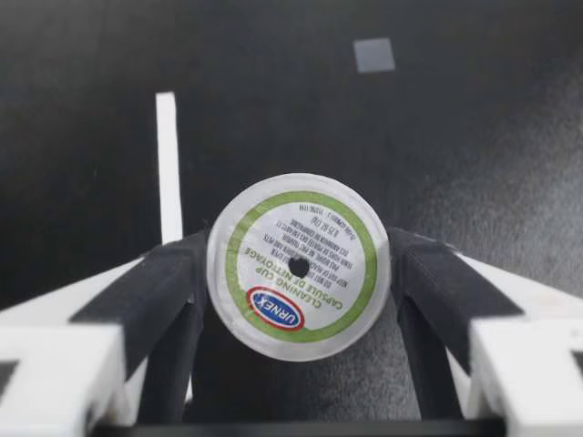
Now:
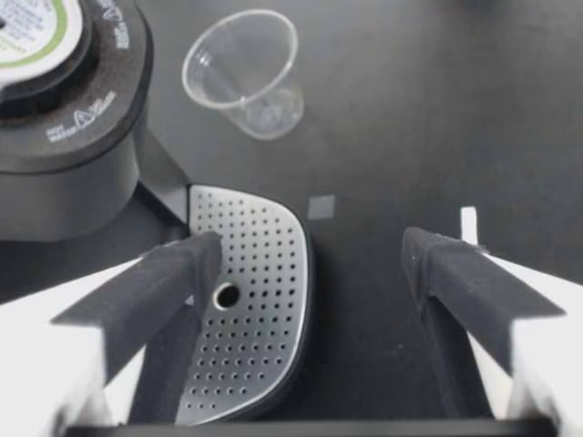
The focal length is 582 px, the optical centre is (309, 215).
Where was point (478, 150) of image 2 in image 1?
[198, 24]
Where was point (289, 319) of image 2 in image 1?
out of view
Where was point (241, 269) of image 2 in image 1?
out of view
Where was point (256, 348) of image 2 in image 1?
out of view
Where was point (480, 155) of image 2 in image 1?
[200, 30]
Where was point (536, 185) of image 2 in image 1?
[272, 71]
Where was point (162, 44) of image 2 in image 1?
out of view
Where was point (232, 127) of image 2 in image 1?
out of view
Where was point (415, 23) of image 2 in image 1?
out of view
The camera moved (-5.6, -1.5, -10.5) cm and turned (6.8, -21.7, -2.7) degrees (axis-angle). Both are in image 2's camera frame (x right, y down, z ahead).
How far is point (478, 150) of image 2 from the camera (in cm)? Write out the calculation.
In image 1: (198, 24)
Lens distortion: small
Without the rotation = (198, 24) rotated by (-6.8, 21.7, 2.7) degrees = (429, 99)
Disparity in y = 99 - 150 = -51 px
Pixels from centre = 99 - 215 = -116 px
Depth = (focal length × move down - pixels from centre × move ahead) / disparity = (582 × (-1.5) - (-116) × (-10.5)) / (-51) = (-873 - 1218) / (-51) = -2091 / (-51) = 41.0 cm
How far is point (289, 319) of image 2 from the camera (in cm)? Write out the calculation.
In image 1: out of view, so can't triangulate
Estimated depth ≈ 37.6 cm
